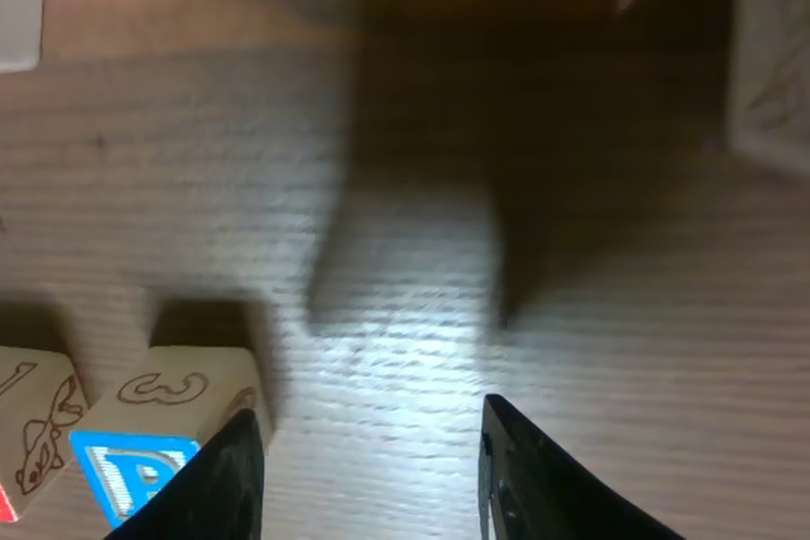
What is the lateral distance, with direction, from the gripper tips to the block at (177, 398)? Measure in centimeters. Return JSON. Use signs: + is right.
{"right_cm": -3.9}
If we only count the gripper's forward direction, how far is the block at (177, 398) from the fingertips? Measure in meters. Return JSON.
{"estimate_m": 0.013}
